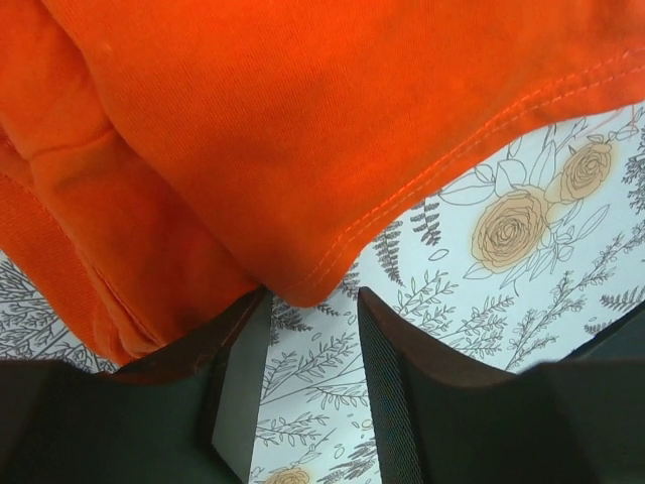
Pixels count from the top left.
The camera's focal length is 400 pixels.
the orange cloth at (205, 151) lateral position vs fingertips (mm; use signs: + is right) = -23
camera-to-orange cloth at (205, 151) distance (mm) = 87
